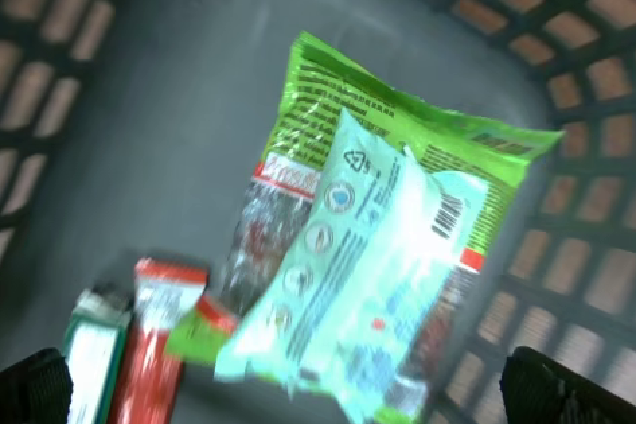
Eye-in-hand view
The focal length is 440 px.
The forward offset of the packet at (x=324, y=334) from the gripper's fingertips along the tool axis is 7.8 centimetres.
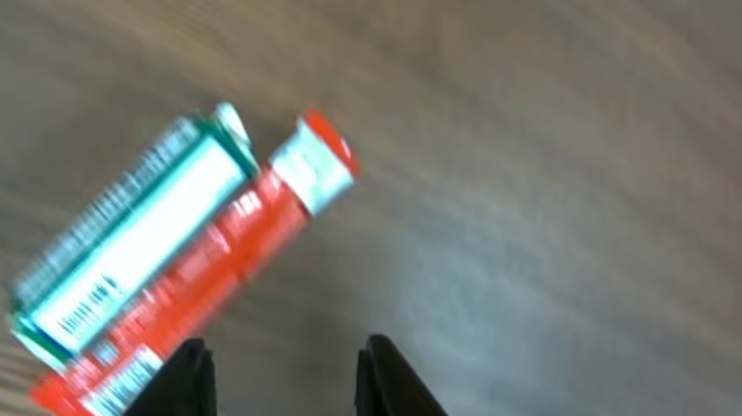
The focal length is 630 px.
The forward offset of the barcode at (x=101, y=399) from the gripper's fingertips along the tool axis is 9.9 centimetres.
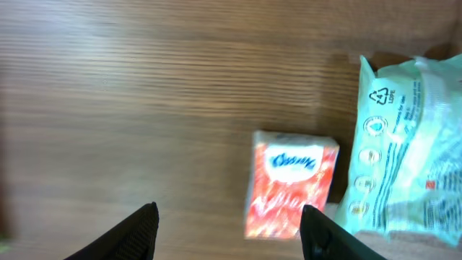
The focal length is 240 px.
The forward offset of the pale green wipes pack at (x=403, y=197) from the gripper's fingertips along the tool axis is 4.3 centimetres.
